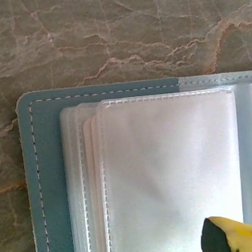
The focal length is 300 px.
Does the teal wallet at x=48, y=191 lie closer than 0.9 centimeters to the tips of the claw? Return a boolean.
false

